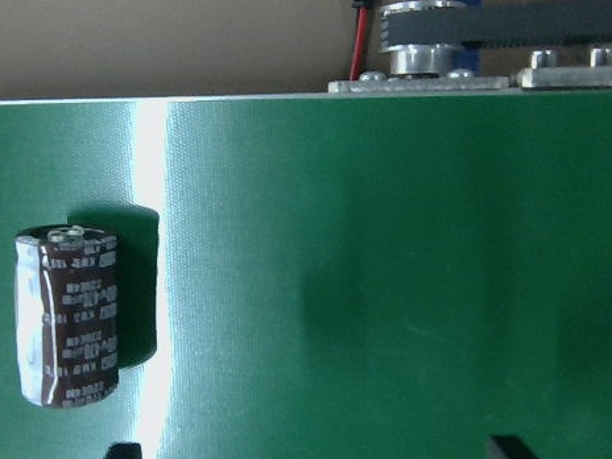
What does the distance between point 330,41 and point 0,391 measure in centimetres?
17.9

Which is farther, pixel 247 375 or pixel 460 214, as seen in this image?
pixel 247 375

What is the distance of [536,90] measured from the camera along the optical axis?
16.5 cm

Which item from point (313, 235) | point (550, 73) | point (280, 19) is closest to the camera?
point (550, 73)

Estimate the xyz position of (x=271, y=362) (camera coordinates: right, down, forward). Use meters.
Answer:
(-0.011, 0.042, 0.194)

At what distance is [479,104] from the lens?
16.7cm

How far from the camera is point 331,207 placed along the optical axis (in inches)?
7.14

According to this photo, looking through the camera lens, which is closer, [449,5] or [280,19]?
[449,5]

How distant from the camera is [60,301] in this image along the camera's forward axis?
181 mm

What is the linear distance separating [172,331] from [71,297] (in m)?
0.034

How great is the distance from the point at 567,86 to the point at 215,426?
0.482 ft

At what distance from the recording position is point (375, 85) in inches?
6.95

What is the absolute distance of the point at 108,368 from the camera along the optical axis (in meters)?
0.195

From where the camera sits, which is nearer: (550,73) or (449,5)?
(550,73)

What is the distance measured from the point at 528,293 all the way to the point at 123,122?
0.131m

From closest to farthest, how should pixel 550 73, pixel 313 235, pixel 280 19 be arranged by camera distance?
pixel 550 73 < pixel 313 235 < pixel 280 19

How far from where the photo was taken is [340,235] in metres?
0.183

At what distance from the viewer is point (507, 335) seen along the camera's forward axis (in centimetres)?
17.9

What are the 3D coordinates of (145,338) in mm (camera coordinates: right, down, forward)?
(-53, 36, 200)

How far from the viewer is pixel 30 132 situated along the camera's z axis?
195 mm

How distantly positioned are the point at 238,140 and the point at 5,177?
83 mm

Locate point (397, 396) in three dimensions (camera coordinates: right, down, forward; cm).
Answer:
(2.8, 5.1, 18.8)
